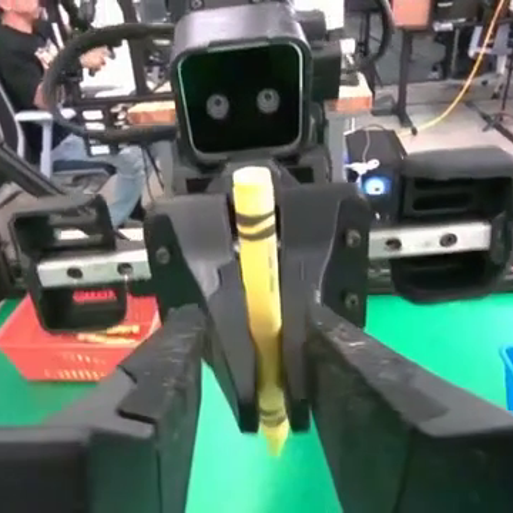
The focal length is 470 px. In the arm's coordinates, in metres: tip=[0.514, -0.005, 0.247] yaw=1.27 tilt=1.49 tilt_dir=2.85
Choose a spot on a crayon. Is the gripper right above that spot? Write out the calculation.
Crayon: at (254, 285)
Going straight down, the gripper lands at: (262, 342)
Offset right in the picture: about 0.000 m
Offset up in the picture: about 0.004 m
Picture right, in the arm's axes = (cos(yaw), sin(yaw)) = (cos(1.27), sin(1.27)) = (0.296, 0.955)
Picture up, in the arm's axes = (-sin(yaw), cos(yaw)) = (-0.955, 0.296)
Move = offset right * picture right + offset up * picture up = 0.000 * (0.296, 0.955) + 0.004 * (-0.955, 0.296) = (-0.004, 0.001) m
New position = tip + move = (0.514, -0.005) + (-0.004, 0.001) = (0.510, -0.004) m
Length of the move = sqrt((-0.004)^2 + 0.001^2) = 0.004 m
Lined up (within 0.02 m)? 0.004 < 0.02, so yes
